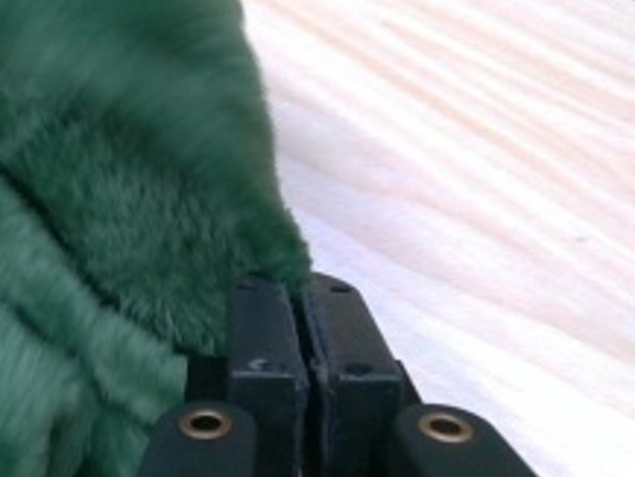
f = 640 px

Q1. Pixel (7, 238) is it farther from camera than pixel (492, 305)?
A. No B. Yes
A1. A

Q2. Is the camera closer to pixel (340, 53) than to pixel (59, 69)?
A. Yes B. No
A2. B

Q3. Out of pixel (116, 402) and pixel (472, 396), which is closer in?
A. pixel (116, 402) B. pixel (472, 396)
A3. A

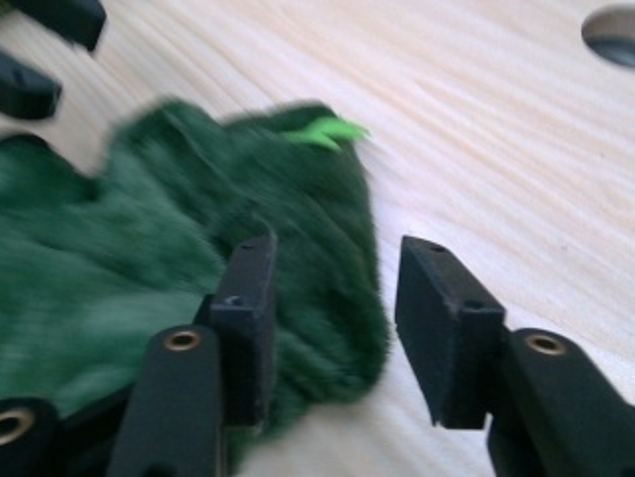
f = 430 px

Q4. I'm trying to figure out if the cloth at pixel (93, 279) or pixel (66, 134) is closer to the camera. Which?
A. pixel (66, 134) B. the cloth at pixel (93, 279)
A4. B

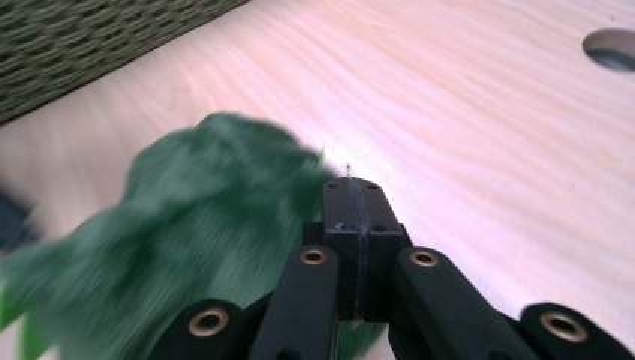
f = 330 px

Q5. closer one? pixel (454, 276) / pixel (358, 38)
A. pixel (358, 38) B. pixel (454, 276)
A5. B

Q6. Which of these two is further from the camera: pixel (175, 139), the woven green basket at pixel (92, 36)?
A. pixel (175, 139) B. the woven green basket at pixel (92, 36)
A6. B

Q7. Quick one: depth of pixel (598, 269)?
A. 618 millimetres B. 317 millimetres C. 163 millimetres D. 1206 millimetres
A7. C

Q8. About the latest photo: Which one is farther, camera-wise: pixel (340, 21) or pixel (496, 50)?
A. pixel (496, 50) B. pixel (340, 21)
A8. B

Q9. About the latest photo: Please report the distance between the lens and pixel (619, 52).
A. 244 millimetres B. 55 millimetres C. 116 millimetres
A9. A

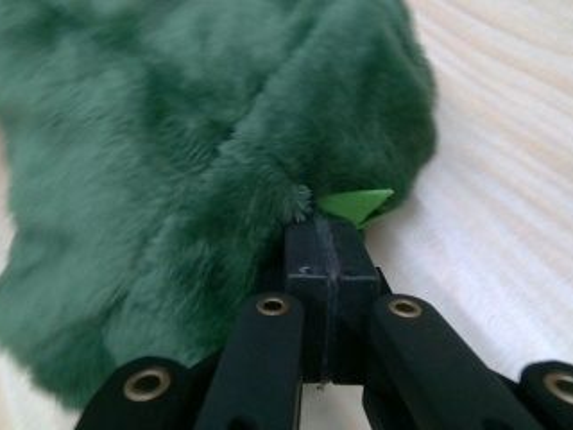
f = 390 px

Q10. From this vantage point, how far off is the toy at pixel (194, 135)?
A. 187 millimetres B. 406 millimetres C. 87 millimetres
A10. C

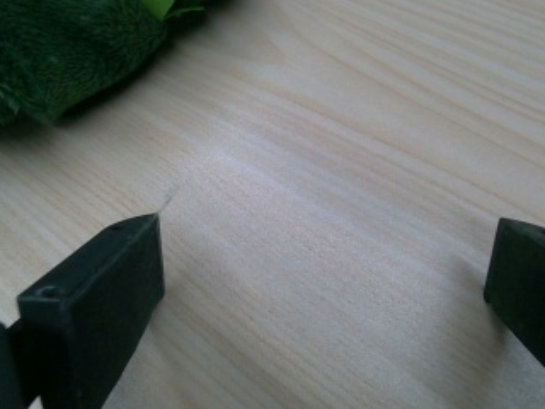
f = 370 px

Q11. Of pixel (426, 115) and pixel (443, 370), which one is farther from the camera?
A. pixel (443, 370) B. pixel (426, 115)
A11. B

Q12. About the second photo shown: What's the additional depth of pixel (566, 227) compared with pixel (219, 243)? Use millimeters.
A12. 23 millimetres.

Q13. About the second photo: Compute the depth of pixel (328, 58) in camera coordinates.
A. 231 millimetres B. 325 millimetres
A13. A

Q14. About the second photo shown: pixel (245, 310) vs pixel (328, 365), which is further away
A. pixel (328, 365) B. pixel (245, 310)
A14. A

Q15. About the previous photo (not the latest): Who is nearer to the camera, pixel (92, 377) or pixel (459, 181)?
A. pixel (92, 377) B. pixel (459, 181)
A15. A

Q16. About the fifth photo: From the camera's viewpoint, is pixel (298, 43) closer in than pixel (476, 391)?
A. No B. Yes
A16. A

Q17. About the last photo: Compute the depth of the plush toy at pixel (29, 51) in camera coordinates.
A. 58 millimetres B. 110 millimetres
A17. B

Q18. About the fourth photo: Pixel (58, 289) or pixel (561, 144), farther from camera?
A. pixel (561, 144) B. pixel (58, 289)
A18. A

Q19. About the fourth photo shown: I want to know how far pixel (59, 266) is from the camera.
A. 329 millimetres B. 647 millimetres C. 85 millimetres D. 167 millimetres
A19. C

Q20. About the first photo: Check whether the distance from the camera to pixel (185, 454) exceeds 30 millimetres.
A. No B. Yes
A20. B

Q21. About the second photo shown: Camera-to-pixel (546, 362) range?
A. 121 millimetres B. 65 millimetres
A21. B

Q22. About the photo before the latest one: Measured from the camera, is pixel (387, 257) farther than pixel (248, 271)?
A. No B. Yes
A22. B

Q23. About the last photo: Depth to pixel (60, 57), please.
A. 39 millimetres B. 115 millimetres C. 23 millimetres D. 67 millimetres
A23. B

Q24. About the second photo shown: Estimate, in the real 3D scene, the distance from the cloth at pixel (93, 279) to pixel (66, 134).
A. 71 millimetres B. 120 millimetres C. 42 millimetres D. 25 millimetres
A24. B

